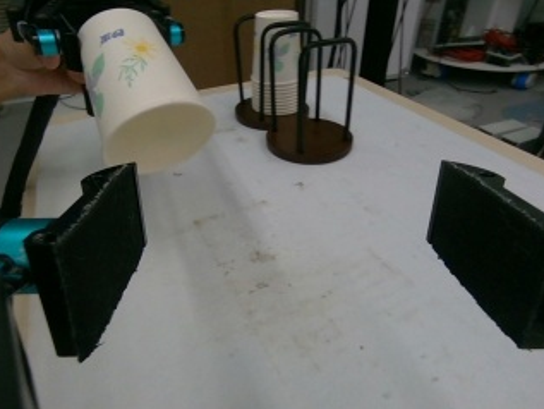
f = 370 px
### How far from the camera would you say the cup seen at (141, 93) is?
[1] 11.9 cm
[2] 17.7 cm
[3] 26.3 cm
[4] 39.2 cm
[2] 17.7 cm

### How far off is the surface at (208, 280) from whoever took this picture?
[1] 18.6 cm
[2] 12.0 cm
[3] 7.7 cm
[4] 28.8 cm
[4] 28.8 cm

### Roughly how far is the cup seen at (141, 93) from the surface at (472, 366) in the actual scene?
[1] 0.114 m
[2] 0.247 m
[2] 0.247 m

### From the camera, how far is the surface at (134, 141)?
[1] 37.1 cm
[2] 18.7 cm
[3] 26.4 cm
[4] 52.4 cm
[2] 18.7 cm

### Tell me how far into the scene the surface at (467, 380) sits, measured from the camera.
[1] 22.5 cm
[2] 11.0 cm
[1] 22.5 cm

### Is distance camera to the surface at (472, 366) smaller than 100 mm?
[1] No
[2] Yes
[1] No

